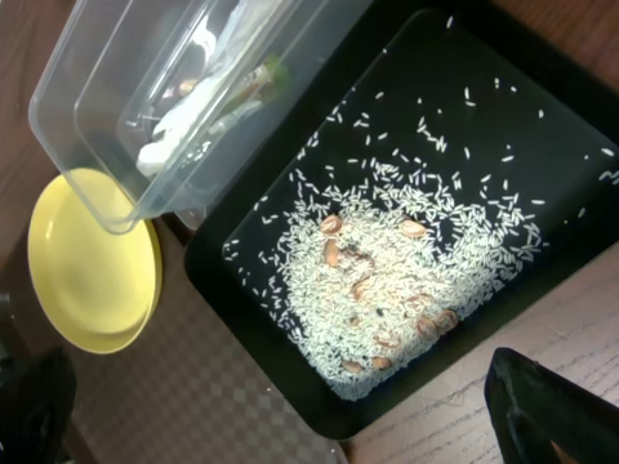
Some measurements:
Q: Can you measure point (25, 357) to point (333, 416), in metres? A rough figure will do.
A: Straight line: 0.40 metres.
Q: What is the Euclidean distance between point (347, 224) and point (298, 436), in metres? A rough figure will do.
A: Roughly 0.18 metres in a straight line.
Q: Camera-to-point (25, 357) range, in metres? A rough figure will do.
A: I'd estimate 0.48 metres.
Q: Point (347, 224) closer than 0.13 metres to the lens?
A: No.
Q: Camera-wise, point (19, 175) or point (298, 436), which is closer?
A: Point (298, 436) is closer.
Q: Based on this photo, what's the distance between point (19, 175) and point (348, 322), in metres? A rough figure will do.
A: About 0.42 metres apart.
